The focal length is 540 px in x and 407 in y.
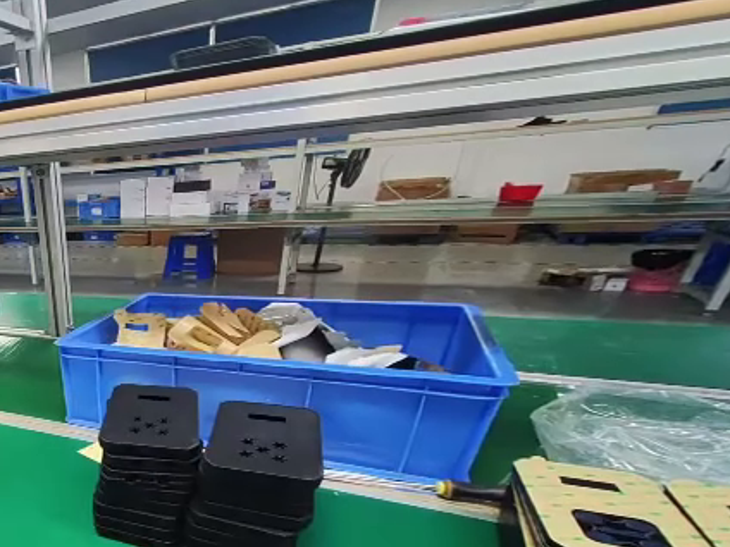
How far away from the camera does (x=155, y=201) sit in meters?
4.302

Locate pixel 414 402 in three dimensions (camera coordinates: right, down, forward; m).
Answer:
(0.055, 0.169, 0.642)

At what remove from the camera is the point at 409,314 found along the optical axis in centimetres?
98.3

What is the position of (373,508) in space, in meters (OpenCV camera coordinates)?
(0.029, 0.309, 0.600)

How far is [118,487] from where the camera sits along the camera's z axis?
432mm

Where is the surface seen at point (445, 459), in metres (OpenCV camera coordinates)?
(0.091, 0.257, 0.674)

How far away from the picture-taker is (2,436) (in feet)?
1.921

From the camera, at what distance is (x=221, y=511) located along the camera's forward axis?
1.413ft

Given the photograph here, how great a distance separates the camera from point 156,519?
44.5 cm

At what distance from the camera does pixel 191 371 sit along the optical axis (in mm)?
640

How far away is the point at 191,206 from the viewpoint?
4.092 metres

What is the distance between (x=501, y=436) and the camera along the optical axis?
1009 millimetres
